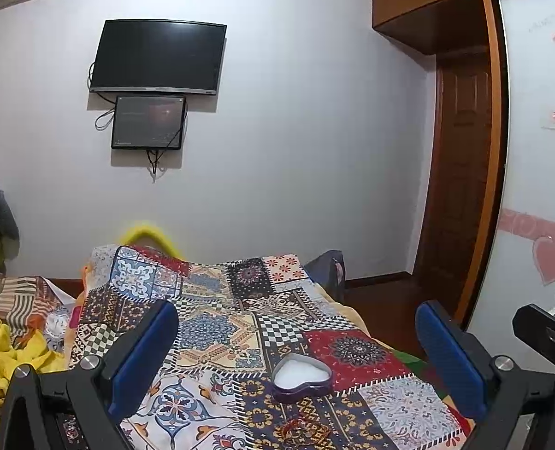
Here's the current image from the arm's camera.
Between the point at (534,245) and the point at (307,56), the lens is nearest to the point at (534,245).
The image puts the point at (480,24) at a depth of 1.09 m.
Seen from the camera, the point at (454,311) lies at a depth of 1.68 m.
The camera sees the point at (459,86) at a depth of 1.66 m.
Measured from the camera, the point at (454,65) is 1.67 m away.
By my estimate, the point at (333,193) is 1.86 m from the camera.
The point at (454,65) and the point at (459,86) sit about 0.21 m from each other.
